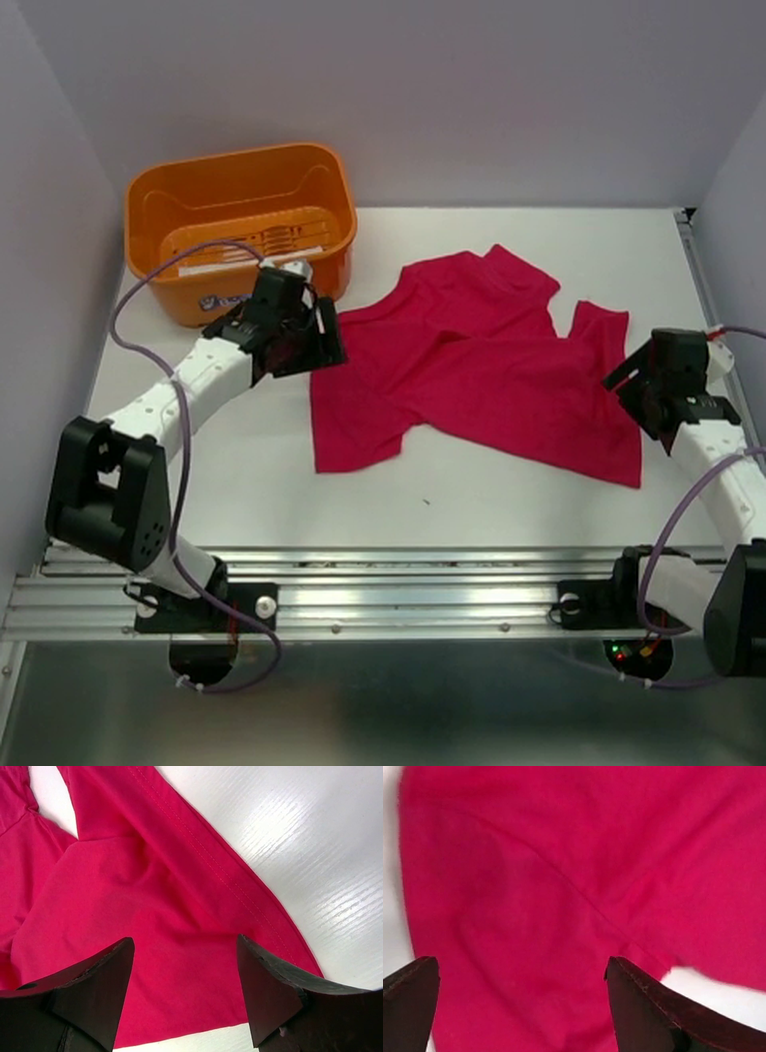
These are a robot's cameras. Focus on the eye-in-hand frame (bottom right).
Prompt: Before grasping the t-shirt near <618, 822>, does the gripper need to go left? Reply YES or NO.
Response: NO

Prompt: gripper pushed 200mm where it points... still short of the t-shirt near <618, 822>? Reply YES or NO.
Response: NO

